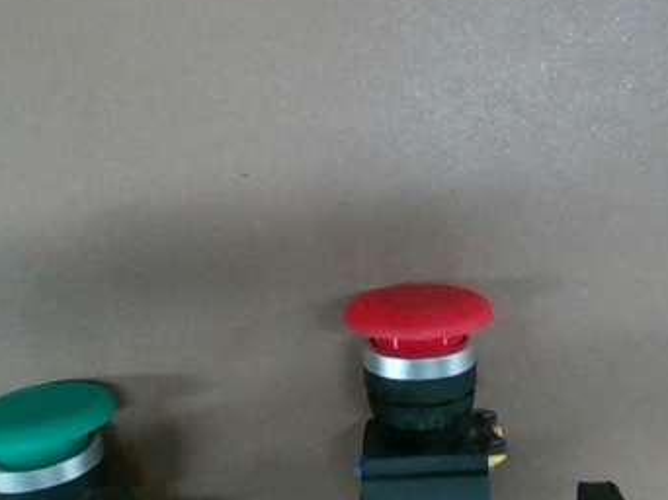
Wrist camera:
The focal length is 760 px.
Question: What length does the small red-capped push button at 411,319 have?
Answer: 0.038 m

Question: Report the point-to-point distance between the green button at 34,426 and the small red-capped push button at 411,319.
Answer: 0.101 m

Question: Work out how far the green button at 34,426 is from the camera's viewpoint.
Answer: 0.194 m

